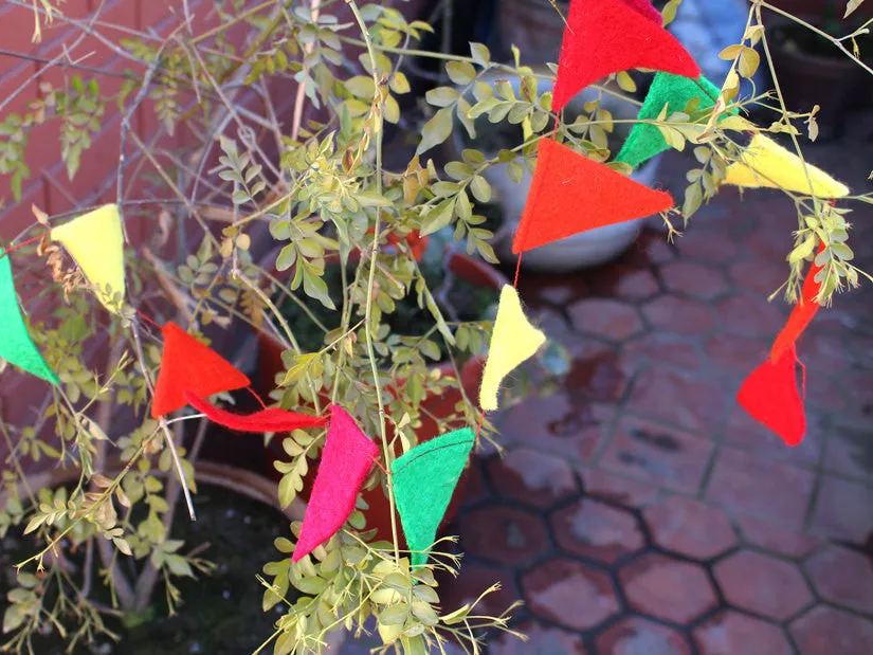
Input: Can you estimate how far the green triangular flag @ (429, 486) is from the pink triangular flag @ (335, 481)?
Output: 5.1 cm
Input: Is the felt flag @ (579, 198) more distant from the camera than 40 cm?
Output: yep
Input: The green triangular flag @ (429, 486) further away than the point at (213, 481)?
Output: nope
Input: Camera-to-pink triangular flag @ (335, 481) range?
Output: 75.6 cm
Input: what's the real distance the felt flag @ (579, 198) to the point at (90, 253)
Output: 26.5 cm
Input: Where along the depth axis is the point at (604, 197), counting from the camera?
Output: 74.7 cm
